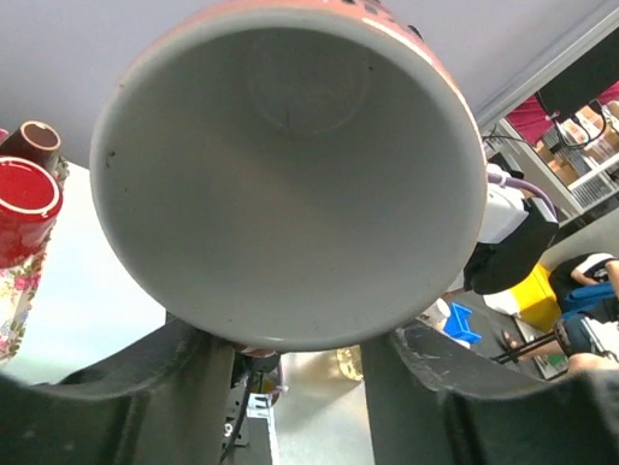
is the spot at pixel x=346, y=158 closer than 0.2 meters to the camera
Yes
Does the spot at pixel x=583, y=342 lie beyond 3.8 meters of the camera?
No
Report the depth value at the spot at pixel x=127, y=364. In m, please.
0.079 meters
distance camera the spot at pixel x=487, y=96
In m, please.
0.739 meters
